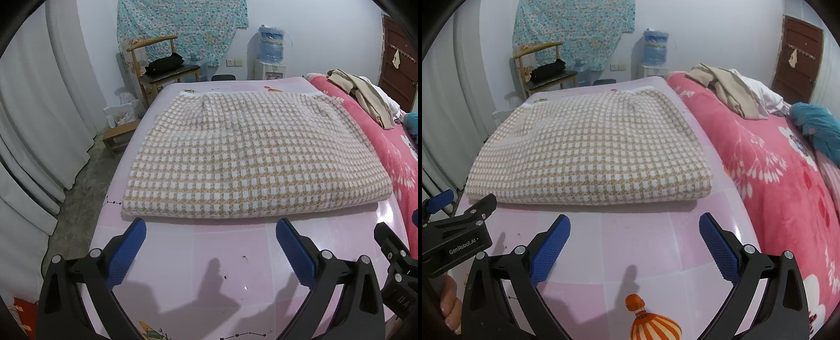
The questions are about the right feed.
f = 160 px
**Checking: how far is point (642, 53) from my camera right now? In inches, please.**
56.4 inches

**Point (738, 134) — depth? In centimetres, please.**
29.1 centimetres

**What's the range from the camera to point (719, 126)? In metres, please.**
0.319 metres

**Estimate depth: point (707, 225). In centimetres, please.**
9.5 centimetres

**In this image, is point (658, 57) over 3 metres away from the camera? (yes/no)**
No

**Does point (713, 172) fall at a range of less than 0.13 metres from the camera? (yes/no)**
No

